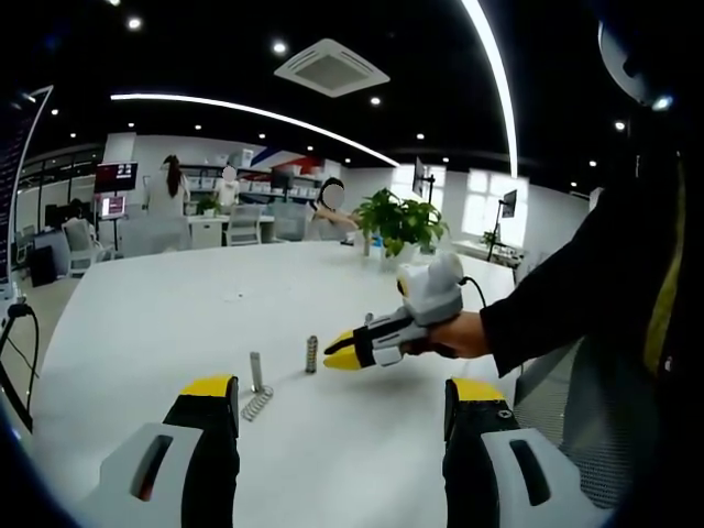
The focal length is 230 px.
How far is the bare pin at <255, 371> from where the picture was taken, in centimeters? 23.7 cm
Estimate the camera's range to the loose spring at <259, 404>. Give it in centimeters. 22.4 cm
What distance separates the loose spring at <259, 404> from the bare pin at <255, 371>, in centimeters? 4.0 cm
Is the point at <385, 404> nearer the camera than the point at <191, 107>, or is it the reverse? The point at <385, 404>
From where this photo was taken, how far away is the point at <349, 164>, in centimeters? 633.4 cm
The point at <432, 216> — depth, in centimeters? 89.5 cm
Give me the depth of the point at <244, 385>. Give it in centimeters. 25.2 cm
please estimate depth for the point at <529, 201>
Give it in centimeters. 391.1 cm
